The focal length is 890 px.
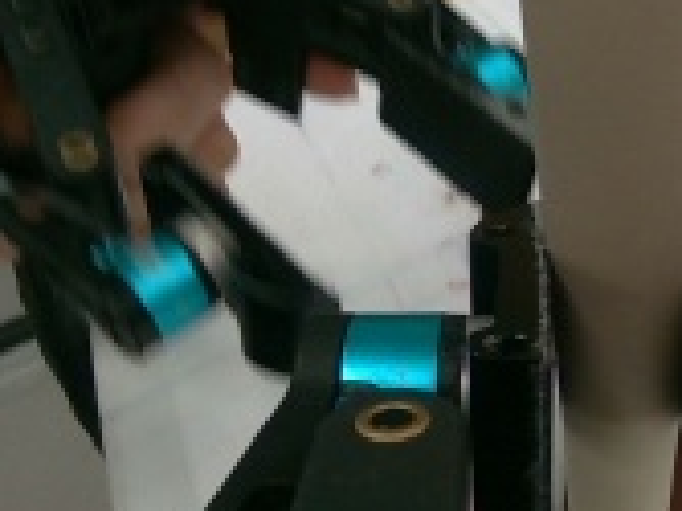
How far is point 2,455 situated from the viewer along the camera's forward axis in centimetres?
139.5

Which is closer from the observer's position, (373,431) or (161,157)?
(373,431)

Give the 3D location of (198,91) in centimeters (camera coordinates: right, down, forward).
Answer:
(-3.3, -3.9, 22.3)

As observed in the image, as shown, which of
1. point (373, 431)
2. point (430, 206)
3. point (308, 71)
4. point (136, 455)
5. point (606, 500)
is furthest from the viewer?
point (430, 206)

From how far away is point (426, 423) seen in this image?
0.068m

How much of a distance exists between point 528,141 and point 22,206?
0.082m

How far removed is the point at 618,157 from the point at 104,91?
0.165 metres

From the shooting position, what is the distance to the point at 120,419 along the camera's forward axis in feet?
1.210

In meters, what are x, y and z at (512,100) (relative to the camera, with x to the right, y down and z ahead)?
(0.032, -0.028, 0.160)

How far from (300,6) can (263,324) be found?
2.93 inches

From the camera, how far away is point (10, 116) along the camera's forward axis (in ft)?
0.556

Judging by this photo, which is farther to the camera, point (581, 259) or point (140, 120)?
point (140, 120)

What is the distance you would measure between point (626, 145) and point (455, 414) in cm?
2.6

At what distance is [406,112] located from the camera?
0.175 meters

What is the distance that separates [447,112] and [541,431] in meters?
0.101

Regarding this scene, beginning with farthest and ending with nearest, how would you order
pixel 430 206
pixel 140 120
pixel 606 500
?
pixel 430 206 → pixel 140 120 → pixel 606 500

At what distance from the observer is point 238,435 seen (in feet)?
1.109

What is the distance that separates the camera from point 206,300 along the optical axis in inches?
5.61

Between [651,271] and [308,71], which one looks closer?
[651,271]

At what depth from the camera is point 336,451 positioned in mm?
65

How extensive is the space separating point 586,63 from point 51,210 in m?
0.102

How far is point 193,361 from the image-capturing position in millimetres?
378

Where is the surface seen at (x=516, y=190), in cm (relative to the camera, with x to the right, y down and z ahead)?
(3.3, -1.2, 16.1)
